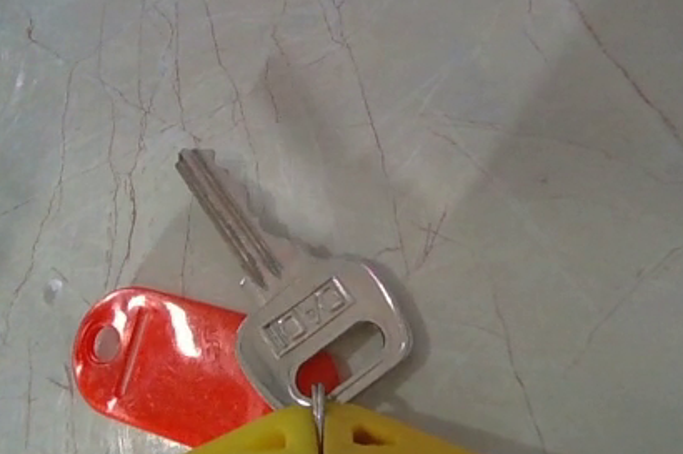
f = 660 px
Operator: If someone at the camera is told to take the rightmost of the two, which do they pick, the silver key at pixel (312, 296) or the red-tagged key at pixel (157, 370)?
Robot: the silver key
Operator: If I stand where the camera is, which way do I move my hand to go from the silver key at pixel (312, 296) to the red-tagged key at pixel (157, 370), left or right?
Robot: left
